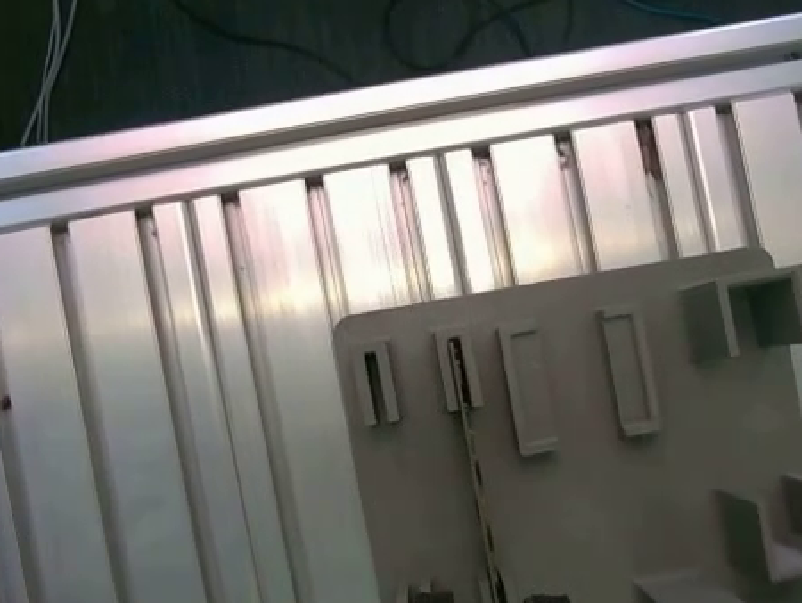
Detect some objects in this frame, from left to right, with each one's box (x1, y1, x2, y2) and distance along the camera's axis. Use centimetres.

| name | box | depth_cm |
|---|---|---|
| thin metal strip | [324, 166, 412, 312] | 33.0 |
| thin metal strip | [490, 137, 583, 284] | 33.2 |
| thin metal strip | [572, 123, 668, 269] | 33.4 |
| thin metal strip | [652, 114, 709, 257] | 33.4 |

